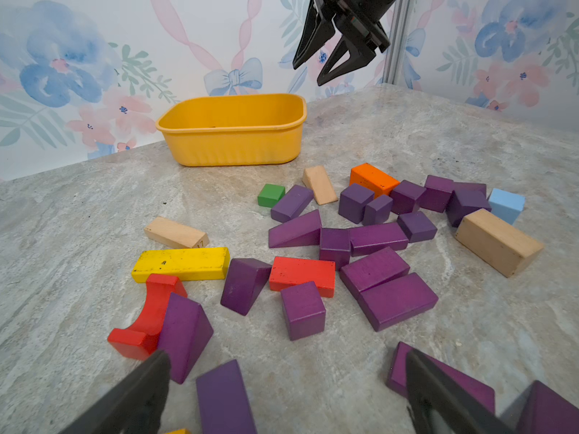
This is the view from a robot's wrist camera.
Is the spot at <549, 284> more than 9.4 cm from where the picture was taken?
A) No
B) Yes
B
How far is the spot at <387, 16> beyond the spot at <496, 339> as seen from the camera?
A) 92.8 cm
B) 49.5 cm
B
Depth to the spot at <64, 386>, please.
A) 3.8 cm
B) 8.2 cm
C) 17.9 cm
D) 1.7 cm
C
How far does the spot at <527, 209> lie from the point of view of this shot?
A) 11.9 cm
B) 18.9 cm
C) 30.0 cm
C
